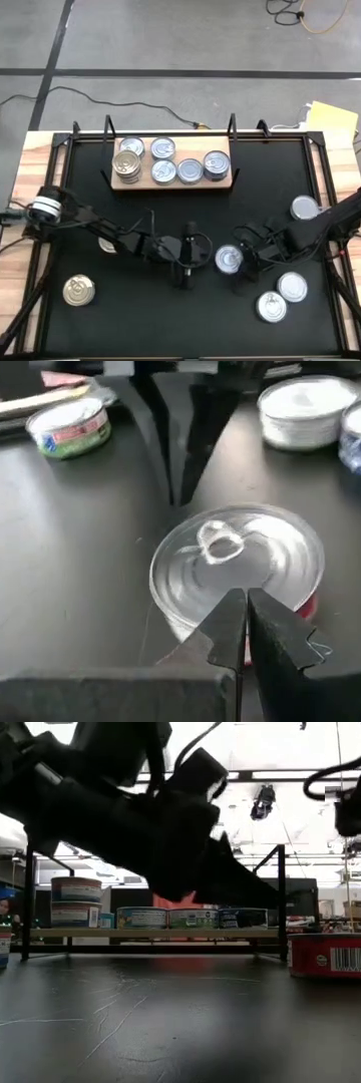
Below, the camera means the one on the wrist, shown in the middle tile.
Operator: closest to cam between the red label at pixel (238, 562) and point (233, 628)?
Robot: I'd say point (233, 628).
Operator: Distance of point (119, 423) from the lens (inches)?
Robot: 16.0 in.
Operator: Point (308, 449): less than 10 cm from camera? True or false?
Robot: False.
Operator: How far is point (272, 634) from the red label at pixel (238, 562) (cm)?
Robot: approx 5.7 cm
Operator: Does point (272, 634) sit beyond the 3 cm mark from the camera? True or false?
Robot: True.
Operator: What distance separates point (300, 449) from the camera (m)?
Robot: Maybe 0.272 m.
